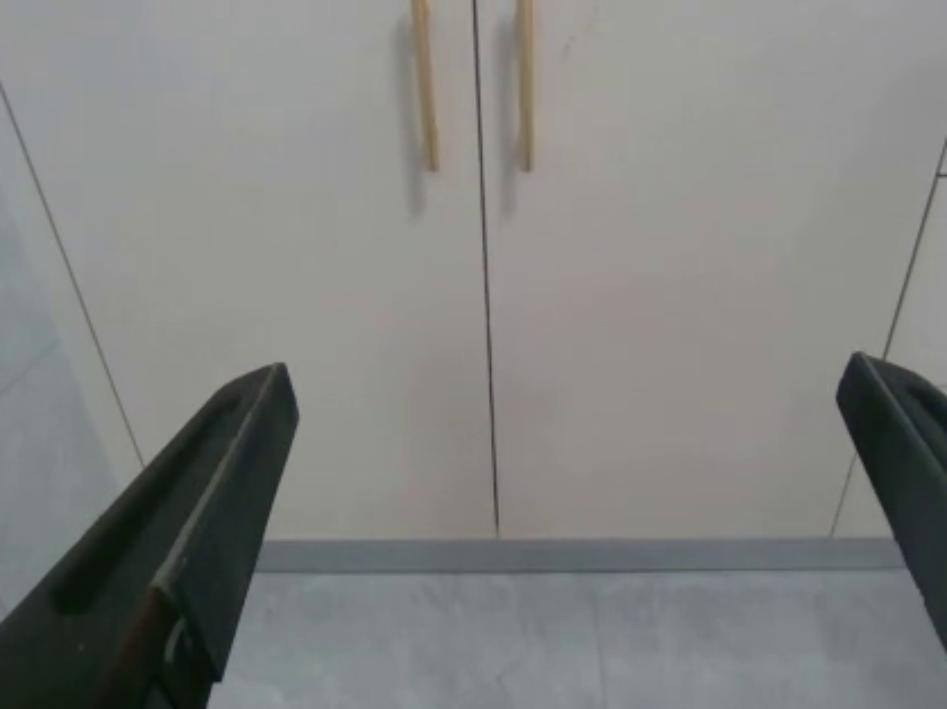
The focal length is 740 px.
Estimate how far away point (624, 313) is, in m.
0.721
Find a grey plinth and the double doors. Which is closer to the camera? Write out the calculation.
Grey plinth: at (542, 556), depth ≈ 96.6 cm
Double doors: at (472, 250), depth ≈ 68.1 cm
Depths: 68.1 < 96.6
Closer to the camera: double doors
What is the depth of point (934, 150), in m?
0.633
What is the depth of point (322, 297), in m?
0.705
